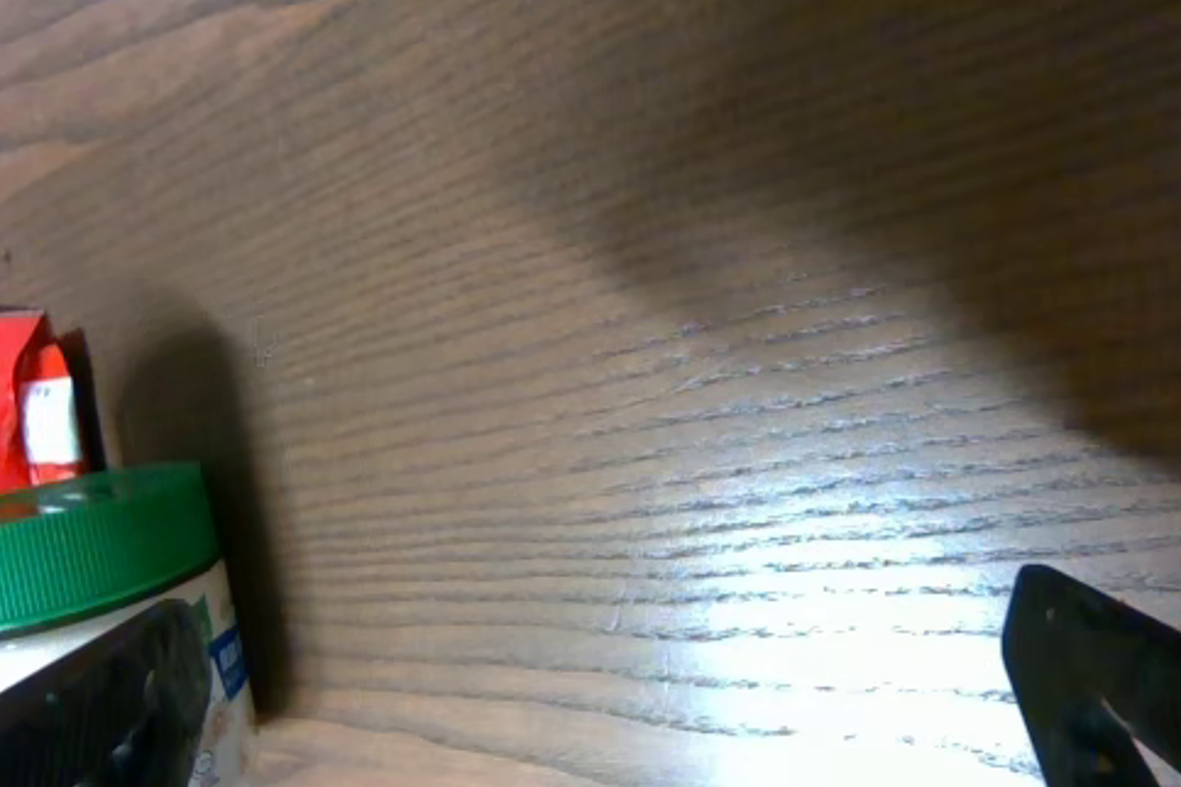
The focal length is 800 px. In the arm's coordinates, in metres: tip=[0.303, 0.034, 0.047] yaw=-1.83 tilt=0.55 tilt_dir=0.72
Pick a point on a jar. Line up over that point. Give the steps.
Jar: at (35, 565)
Where the gripper would land: (732, 511)
Gap right in the picture ≈ -0.136 m
Gap up in the picture ≈ -0.019 m
Picture right, in the arm's axes = (cos(yaw), sin(yaw)) = (cos(-1.83), sin(-1.83)) = (-0.256, -0.967)
Picture up, in the arm's axes = (-sin(yaw), cos(yaw)) = (0.967, -0.256)
Move = gap right × picture right + gap up × picture up = -0.136 × (-0.256, -0.967) + (-0.019) × (0.967, -0.256) = (0.016, 0.136) m
Goal = tip + move = (0.303, 0.034) + (0.016, 0.136) = (0.319, 0.170) m
Distance to move = √(0.016² + 0.136²) = 0.137 m
Lined up to begin with (within 0.02 m)? 0.137 ≥ 0.02, so no
